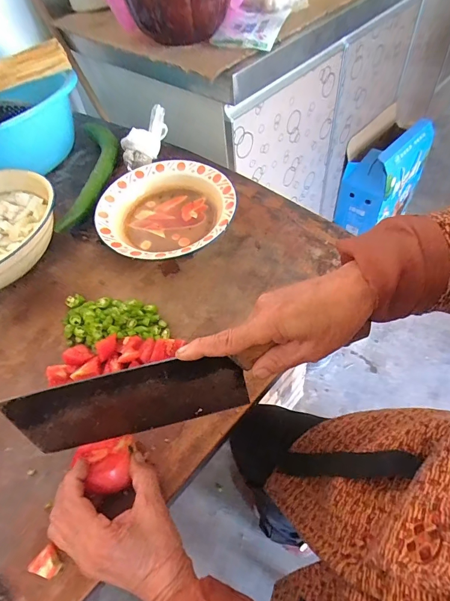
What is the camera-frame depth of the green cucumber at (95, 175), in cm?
64.9
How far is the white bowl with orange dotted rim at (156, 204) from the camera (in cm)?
55.9
